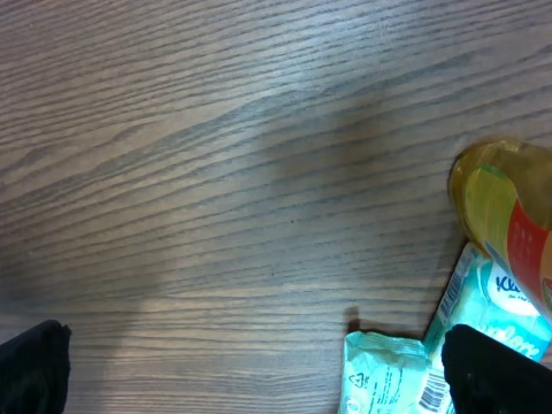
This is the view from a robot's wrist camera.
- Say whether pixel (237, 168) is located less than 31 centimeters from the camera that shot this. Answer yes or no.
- yes
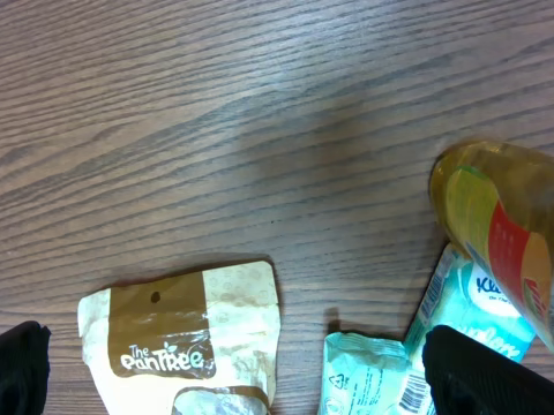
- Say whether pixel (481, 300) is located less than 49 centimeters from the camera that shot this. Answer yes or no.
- yes
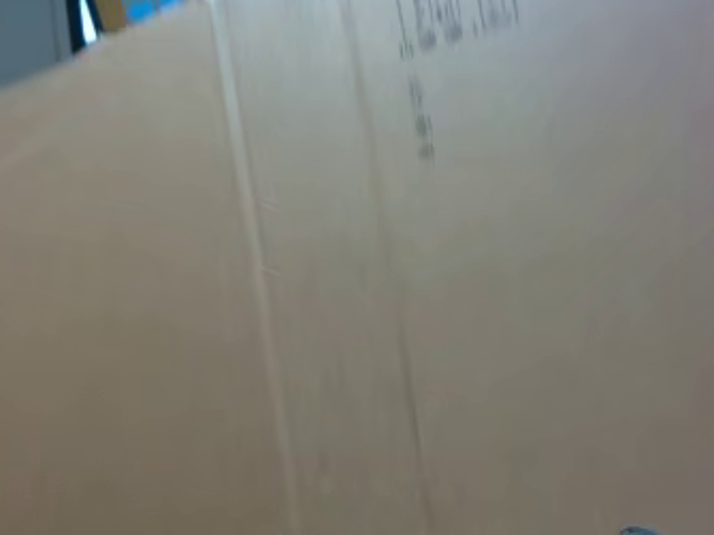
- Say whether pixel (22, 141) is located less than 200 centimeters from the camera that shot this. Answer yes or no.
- yes
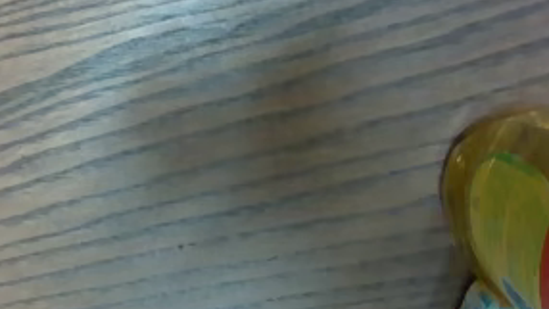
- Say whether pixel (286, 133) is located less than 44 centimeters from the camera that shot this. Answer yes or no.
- yes
